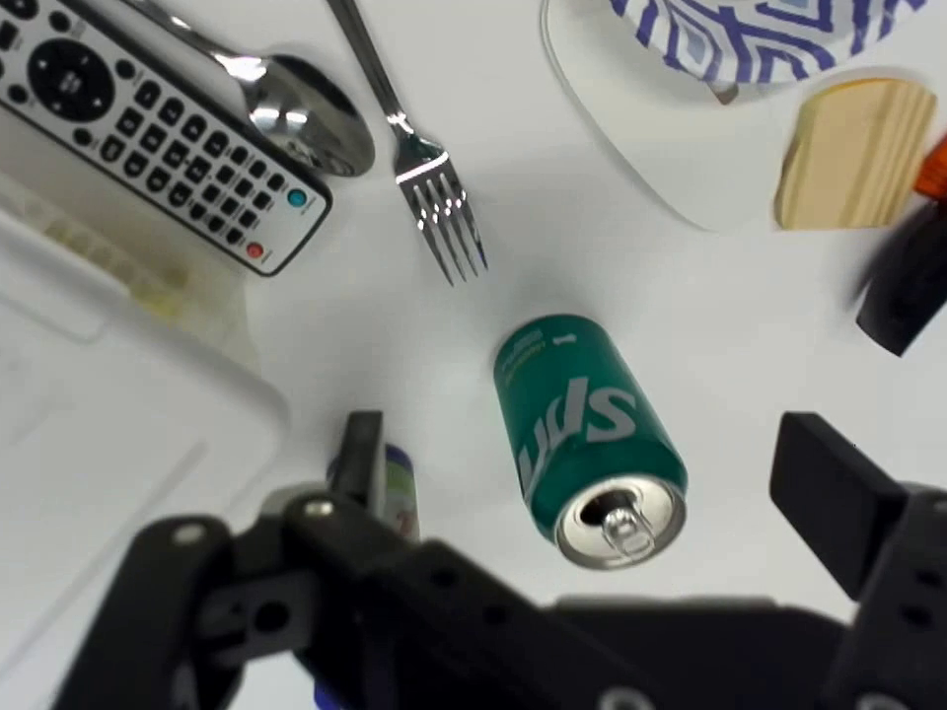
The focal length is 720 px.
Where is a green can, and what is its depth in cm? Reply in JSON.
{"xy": [604, 479], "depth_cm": 27.2}
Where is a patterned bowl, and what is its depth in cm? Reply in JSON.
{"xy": [731, 40], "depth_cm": 29.2}
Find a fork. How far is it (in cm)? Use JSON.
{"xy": [428, 180], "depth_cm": 31.6}
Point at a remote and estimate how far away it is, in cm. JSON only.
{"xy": [37, 52], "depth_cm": 25.8}
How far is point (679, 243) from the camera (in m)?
0.352
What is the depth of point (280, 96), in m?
0.281
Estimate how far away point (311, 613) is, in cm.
11.7
